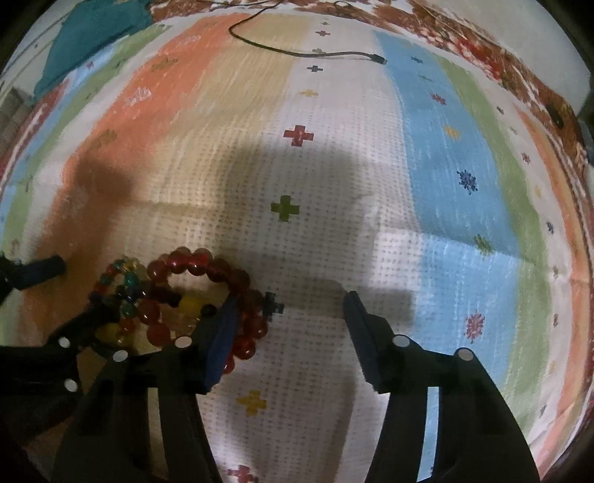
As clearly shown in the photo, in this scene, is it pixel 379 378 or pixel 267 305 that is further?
pixel 267 305

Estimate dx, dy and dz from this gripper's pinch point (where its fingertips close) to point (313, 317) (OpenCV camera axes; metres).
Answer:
(0.008, 0.002, -0.016)

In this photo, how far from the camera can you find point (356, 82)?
0.578 feet

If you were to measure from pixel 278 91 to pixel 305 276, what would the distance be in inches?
6.13

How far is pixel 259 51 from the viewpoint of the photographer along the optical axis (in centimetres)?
19.0

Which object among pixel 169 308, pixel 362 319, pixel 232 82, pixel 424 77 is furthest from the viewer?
pixel 424 77

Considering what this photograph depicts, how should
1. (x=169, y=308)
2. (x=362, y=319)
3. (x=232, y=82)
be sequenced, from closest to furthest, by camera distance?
(x=362, y=319) < (x=169, y=308) < (x=232, y=82)

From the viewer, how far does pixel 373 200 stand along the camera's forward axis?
132 millimetres

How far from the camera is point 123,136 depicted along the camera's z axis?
145 millimetres

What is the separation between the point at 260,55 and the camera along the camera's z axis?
0.614ft

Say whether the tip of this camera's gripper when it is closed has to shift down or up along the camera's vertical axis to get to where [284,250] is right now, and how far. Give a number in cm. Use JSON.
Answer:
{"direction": "up", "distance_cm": 3.2}

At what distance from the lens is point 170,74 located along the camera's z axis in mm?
174

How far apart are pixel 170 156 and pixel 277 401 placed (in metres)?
0.17

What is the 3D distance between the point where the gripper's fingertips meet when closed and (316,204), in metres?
0.06

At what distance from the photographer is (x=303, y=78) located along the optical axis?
0.17 metres

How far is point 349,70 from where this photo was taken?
0.603 feet

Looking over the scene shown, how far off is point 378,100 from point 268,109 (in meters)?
0.10

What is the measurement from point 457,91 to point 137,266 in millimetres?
405

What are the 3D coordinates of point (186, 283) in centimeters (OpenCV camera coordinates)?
(-6.1, 2.2, 11.6)

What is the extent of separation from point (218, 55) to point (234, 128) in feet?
0.48

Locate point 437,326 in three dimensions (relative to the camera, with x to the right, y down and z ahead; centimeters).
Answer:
(8.4, 5.0, 11.1)

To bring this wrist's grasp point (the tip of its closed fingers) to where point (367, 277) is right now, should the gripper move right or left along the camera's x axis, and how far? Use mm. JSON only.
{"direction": "right", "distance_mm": 37}

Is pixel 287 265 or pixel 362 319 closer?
pixel 362 319

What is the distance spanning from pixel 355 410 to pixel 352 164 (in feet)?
0.49

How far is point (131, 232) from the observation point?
122 millimetres

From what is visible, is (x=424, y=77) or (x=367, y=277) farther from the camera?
(x=424, y=77)

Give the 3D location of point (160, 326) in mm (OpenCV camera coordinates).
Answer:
(-71, 43, 98)
